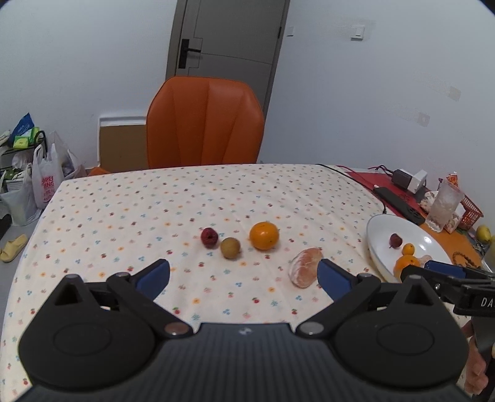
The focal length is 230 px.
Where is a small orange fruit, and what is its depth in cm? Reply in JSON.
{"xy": [263, 235], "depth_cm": 30.2}
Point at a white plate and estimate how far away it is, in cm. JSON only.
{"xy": [380, 226], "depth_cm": 36.9}
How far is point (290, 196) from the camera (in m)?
0.450
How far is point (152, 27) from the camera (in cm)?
118.1
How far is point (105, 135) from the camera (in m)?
1.410
